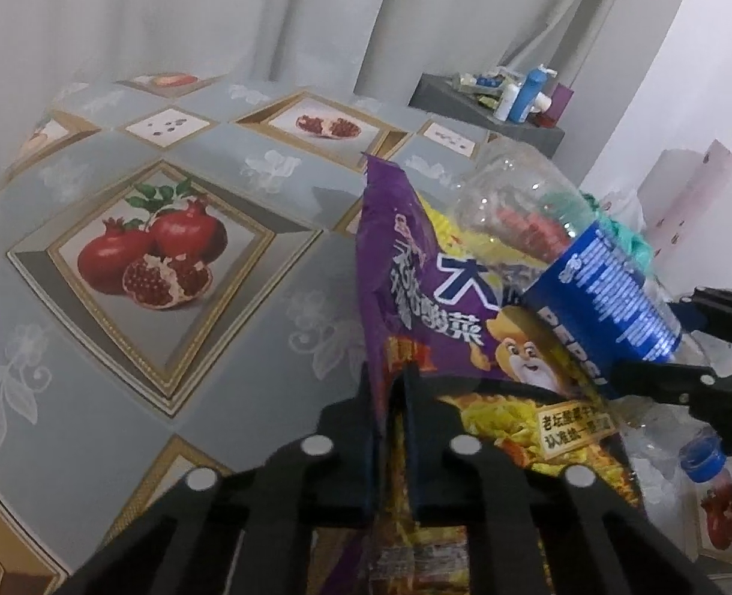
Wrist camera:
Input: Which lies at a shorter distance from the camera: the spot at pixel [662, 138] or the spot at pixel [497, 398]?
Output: The spot at pixel [497, 398].
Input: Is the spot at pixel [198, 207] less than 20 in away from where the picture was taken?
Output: Yes.
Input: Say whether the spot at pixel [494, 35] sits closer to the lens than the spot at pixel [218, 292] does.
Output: No.
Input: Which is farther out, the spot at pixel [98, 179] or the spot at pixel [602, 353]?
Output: The spot at pixel [98, 179].
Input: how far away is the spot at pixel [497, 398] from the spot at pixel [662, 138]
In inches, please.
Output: 69.5 in.
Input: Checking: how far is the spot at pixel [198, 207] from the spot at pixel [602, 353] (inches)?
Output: 9.2 in.
